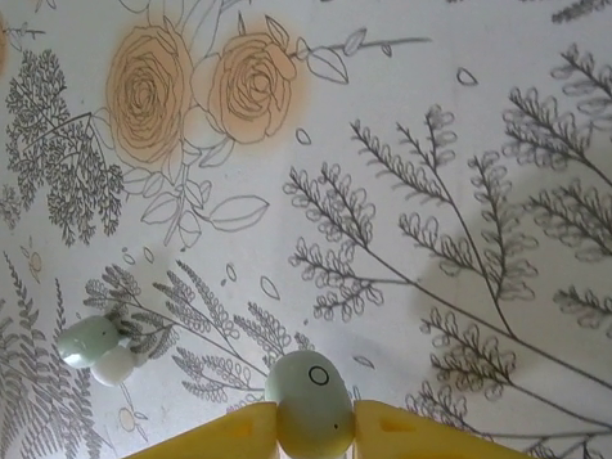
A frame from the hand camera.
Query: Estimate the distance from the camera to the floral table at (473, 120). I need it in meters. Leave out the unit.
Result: 0.090
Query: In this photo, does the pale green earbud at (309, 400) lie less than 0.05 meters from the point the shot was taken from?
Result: no
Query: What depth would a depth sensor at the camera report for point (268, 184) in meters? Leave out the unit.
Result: 0.120
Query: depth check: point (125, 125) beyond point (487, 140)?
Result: yes
